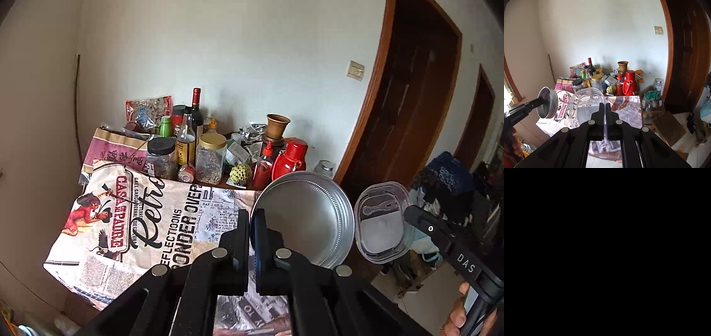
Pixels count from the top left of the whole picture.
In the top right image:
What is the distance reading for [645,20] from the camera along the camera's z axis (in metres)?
0.550

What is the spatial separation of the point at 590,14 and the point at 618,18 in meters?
0.283

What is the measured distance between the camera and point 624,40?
2.328ft

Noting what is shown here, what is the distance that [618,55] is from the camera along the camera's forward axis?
2.634 feet

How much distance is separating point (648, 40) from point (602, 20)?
47.6 centimetres

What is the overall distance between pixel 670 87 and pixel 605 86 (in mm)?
1267

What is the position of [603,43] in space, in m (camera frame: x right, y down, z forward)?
(-0.035, -0.403, 0.772)

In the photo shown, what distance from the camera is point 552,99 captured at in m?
0.140

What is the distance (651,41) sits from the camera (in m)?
0.644

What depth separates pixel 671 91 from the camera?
1.241 m

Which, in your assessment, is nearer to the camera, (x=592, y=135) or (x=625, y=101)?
(x=592, y=135)

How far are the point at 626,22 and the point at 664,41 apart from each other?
0.404 metres

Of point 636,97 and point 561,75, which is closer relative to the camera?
point 636,97

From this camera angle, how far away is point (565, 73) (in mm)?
1071

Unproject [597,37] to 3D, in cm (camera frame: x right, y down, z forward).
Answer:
(-9.1, -46.4, 74.8)

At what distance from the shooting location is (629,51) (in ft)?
2.496

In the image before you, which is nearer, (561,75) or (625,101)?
(625,101)
